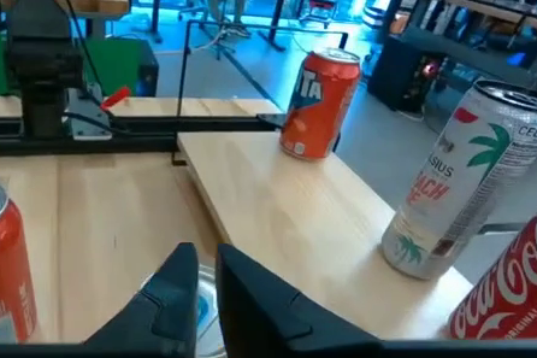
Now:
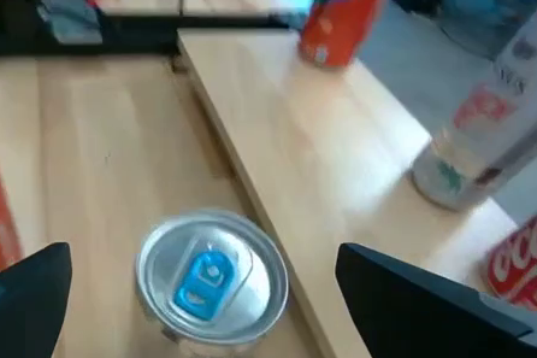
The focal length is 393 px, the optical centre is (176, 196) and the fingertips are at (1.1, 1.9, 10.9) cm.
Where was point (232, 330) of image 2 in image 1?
[208, 351]
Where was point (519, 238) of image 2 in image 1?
[470, 298]
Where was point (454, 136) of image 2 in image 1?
[409, 214]
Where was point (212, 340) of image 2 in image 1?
[201, 357]
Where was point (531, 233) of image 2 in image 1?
[477, 293]
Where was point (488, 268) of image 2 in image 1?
[450, 327]
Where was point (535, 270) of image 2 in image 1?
[485, 326]
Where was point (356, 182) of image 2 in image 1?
[333, 256]
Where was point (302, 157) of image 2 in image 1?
[285, 235]
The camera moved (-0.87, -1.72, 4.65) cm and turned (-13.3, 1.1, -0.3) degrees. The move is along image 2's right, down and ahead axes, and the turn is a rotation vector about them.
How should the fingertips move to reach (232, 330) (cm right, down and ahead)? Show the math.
Same point in image 1: (208, 351)
Lens distortion: small
Without the rotation = (208, 351) rotated by (13.3, -1.1, 0.3) degrees = (198, 253)
Shift in y = 253 - 330 = -77 px
Pixels from centre = 253 - 196 = 57 px
Depth = (focal length · move down - pixels from centre · move ahead) / shift = (393 · (-1.72) - 57 · 4.65) / (-77) = (-675.96 - 265.05) / (-77) = -941.01 / (-77) = 12.2 cm
Right of the camera = (x - centre x) · depth / focal length = (232 - 176) · 12.2 / 393 = 1.7 cm
Down from the camera = (y - centre y) · depth / focal length = (330 - 196) · 12.2 / 393 = 4.2 cm
From the fingertips = (right, down, depth) - fingertips = (1.7, 4.2, 12.2) - (1.1, 1.9, 10.9) = (0.6, 2.3, 1.3) cm
Would the fingertips close on that exact spot? no
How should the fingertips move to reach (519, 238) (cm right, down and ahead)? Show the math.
Same point in image 1: (470, 298)
Lens distortion: small
Without the rotation = (470, 298) rotated by (13.3, -1.1, 0.3) degrees = (449, 205)
Shift in x = 449 - 519 = -70 px
Pixels from centre = 449 - 176 = 273 px
Depth = (focal length · move right - pixels from centre · move ahead) / shift = (393 · (-0.87) - 273 · 4.65) / (-70) = (-341.91 - 1269.45) / (-70) = -1611.36 / (-70) = 23.0 cm
Right of the camera ≈ 20.4 cm
Down from the camera ≈ 2.5 cm
From the fingertips = (right, down, depth) - fingertips = (20.4, 2.5, 23.0) - (1.1, 1.9, 10.9) = (19.3, 0.6, 12.1) cm
Would the fingertips close on that exact spot? no
